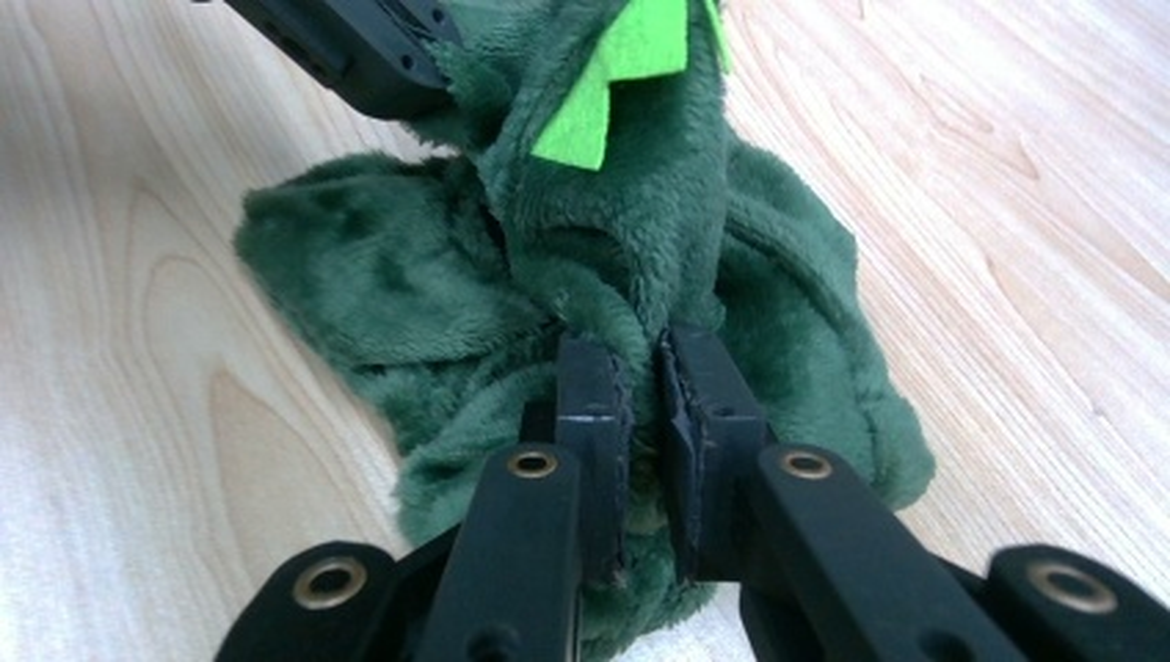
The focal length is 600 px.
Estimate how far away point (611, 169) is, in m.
0.092
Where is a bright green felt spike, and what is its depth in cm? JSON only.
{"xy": [638, 51], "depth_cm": 8.4}
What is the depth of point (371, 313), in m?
0.144
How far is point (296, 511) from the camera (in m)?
0.146
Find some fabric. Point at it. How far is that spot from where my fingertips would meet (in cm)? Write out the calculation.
Where the fingertips would meet: at (631, 365), depth ≈ 11.2 cm
Fabric: at (431, 263), depth ≈ 15.2 cm
Ahead = object depth − fingertip depth = 15.2 − 11.2 = 4.0 cm
Right of the fingertips ≈ -4.7 cm
Down from the fingertips ≈ -2.3 cm
Distance = √(ahead² + right² + down²) = √(4.0² + (-4.7)² + (-2.3)²) = 6.6 cm
